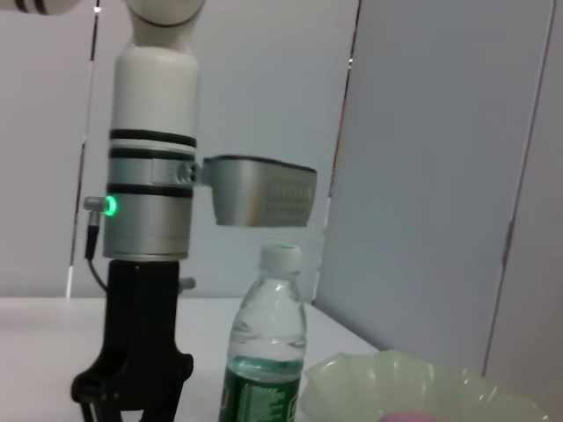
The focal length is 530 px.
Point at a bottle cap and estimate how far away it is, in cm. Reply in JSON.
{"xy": [278, 257], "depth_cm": 39.6}
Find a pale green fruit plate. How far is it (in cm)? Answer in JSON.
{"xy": [350, 387], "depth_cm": 51.9}
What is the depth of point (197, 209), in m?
0.847
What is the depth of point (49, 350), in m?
0.592
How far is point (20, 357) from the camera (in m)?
0.563
